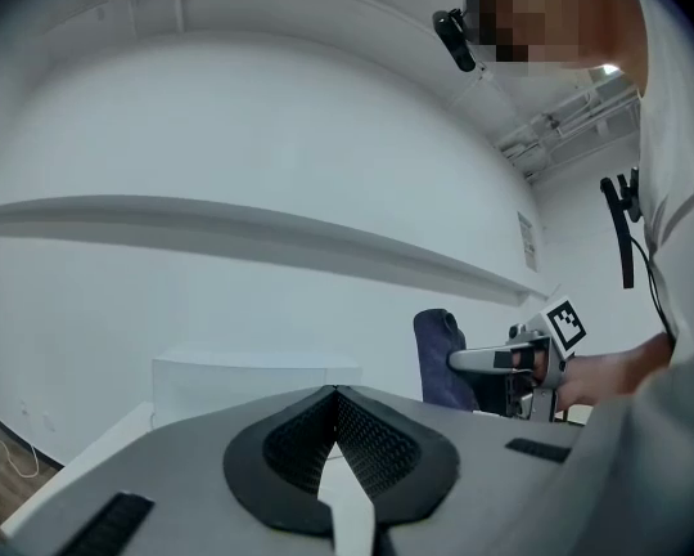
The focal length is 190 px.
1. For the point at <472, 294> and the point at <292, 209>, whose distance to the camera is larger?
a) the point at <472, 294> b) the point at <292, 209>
a) the point at <472, 294>
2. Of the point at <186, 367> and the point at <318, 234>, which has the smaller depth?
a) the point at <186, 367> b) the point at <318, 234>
a) the point at <186, 367>
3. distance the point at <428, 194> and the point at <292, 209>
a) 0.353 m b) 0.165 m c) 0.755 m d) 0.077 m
c) 0.755 m
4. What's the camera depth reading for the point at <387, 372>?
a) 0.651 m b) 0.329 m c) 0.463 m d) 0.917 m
d) 0.917 m
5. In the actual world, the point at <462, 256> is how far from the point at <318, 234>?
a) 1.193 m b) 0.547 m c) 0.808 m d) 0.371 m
c) 0.808 m
